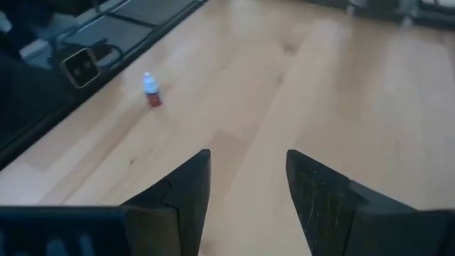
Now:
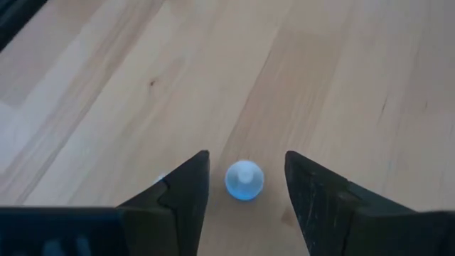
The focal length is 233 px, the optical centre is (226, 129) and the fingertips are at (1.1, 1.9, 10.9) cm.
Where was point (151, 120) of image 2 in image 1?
[128, 185]
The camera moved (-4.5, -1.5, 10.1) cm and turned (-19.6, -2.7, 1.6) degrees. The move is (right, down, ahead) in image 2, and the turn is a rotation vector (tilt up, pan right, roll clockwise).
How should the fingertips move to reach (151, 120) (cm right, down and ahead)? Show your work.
In image 1: (128, 185)
Lens distortion: small, but the parallax is too slight for a reliable depth
Estimated depth ≈ 14.7 cm
Right of the camera = (x - centre x) · depth / focal length = (151 - 226) · 14.7 / 233 = -4.7 cm
Down from the camera = (y - centre y) · depth / focal length = (120 - 129) · 14.7 / 233 = -0.6 cm
From the fingertips = (right, down, depth) - fingertips = (-4.7, -0.6, 14.7) - (1.1, 1.9, 10.9) = (-5.8, -2.5, 3.8) cm
If I closed now, would that point be between the fingertips? no
